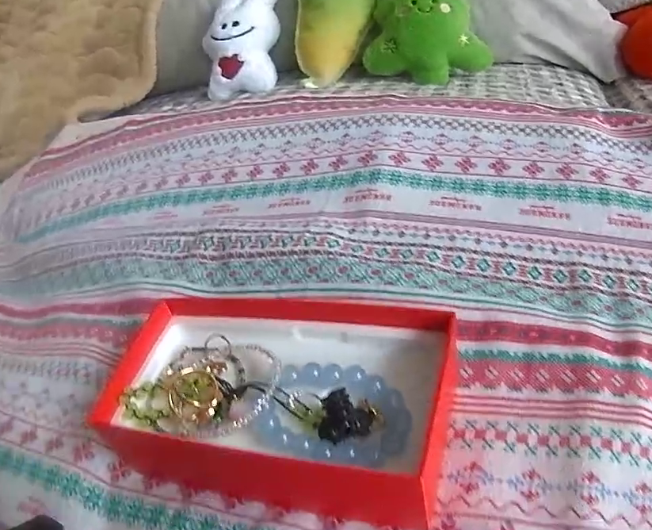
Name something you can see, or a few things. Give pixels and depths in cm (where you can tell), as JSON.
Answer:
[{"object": "yellow-green carrot", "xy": [331, 25], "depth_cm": 61.1}, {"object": "beige blanket", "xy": [43, 38]}, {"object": "green tree", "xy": [428, 23], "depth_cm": 56.7}, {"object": "white rabbit", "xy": [242, 48], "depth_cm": 65.4}]

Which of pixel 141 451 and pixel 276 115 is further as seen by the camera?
pixel 276 115

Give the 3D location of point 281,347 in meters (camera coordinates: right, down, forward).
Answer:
(-0.024, 0.043, 0.258)

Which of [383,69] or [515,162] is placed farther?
[383,69]

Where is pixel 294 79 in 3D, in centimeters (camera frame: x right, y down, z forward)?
(-5.2, -27.2, 67.6)

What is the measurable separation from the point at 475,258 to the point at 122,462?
27.0 cm

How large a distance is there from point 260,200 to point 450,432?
28.5cm

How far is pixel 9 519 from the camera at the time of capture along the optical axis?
0.237m

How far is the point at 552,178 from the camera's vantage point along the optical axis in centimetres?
36.9

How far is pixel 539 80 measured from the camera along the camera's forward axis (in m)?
0.603

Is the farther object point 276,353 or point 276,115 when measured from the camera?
point 276,115

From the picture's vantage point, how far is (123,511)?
0.773 ft

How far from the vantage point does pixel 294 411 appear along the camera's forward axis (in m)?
0.223

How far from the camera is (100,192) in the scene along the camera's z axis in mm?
539

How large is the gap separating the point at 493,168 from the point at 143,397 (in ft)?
1.036

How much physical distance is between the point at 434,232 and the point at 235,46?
0.470 metres

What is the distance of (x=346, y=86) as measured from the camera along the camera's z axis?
0.638 metres

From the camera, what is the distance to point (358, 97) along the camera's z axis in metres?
0.516
